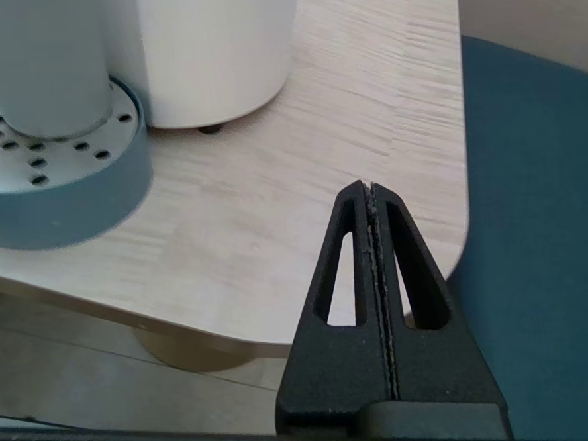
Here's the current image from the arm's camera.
the drip tray at (35,175) z distance from camera: 237 mm.
farther item, the surface at (5,106) vs the surface at (367,102): The surface at (367,102).
the surface at (102,33) depth (from camera): 268 mm.
distance from camera to the cup at (28,49): 210 mm.
the surface at (430,61) depth from viewpoint: 460 mm.
Euclidean the surface at (430,61)–the surface at (371,421): 469 mm.
camera-to-surface at (330,21) distance: 491 mm.
